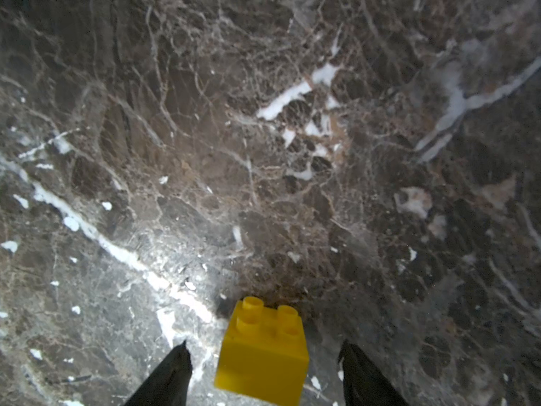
Measured from the fingertips, the yellow lego brick at <262, 367> is 1 centimeter away.
